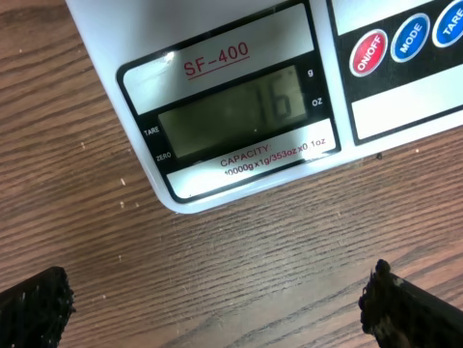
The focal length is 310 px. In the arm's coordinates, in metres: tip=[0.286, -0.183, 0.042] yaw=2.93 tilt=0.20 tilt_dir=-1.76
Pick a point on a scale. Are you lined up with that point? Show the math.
Scale: pixel (266, 90)
Where the gripper would land: (223, 220)
Error right in the image: about 0.015 m
Error up in the image: about 0.058 m
Image right, in the arm's axes = (cos(yaw), sin(yaw)) = (cos(2.93), sin(2.93)) = (-0.978, 0.210)
Image up, in the arm's axes = (-sin(yaw), cos(yaw)) = (-0.210, -0.978)
Move = error right * image right + error up * image up = 0.015 * (-0.978, 0.210) + 0.058 * (-0.210, -0.978) = (-0.027, -0.054) m
Goal = tip + move = (0.286, -0.183) + (-0.027, -0.054) = (0.259, -0.237) m
Length of the move = sqrt((-0.027)^2 + (-0.054)^2) = 0.060 m
Lined up (within 0.02 m)? 0.060 >= 0.02, so no
